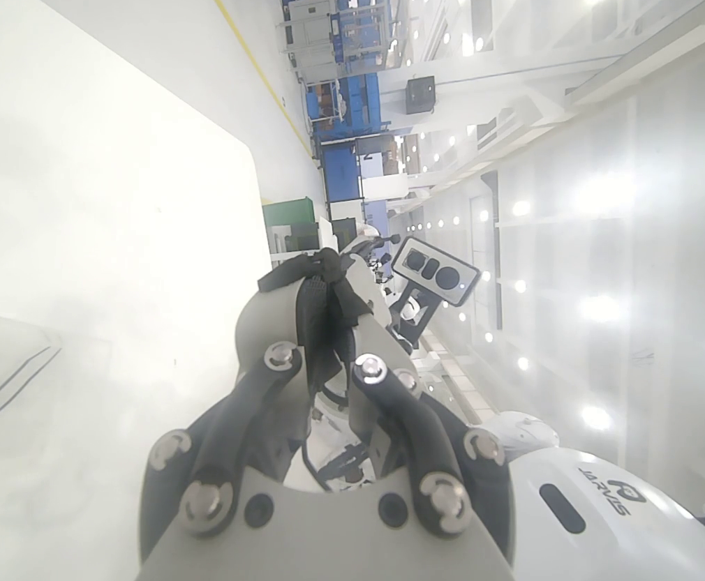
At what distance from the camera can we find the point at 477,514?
6.3 centimetres

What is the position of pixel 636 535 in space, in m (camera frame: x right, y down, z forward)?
(0.296, 0.257, 0.349)

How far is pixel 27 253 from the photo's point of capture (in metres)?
0.23

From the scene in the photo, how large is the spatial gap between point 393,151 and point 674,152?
4022 mm

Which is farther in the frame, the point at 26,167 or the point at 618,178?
the point at 618,178

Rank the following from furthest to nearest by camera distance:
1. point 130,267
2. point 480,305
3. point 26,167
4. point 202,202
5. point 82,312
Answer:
point 480,305
point 202,202
point 130,267
point 82,312
point 26,167

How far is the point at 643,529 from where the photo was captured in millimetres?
354

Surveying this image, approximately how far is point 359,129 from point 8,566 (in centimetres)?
611.8

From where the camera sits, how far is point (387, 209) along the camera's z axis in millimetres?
6835

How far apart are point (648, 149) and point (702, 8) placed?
1.27 meters

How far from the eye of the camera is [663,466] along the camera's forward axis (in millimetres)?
4049

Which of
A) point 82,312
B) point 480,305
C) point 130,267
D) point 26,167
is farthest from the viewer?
point 480,305

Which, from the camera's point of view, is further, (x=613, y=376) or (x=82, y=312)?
(x=613, y=376)

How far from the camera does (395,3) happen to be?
15.790ft

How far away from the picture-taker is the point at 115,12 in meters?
1.23

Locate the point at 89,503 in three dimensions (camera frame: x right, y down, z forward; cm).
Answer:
(-23.8, 19.2, 26.8)

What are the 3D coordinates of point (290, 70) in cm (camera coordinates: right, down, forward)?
(-90.2, -312.0, 433.7)

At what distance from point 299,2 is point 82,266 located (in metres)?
5.42

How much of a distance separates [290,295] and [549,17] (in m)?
6.32

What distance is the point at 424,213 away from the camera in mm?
7210

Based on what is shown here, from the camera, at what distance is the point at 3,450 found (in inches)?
8.15

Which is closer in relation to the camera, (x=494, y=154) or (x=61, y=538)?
(x=61, y=538)

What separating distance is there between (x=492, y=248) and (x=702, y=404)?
3.44 m
